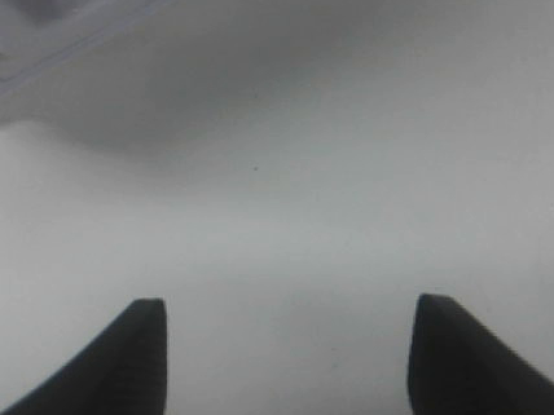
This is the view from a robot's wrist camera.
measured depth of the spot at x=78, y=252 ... 26.4 cm
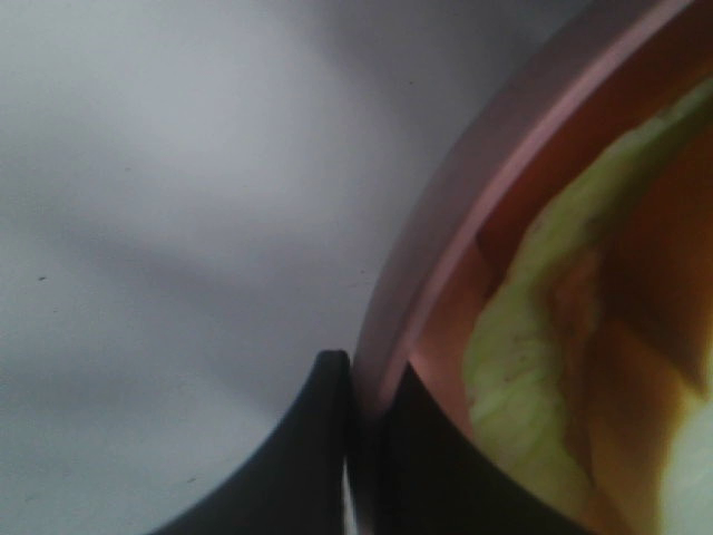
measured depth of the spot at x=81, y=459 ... 22.8 cm
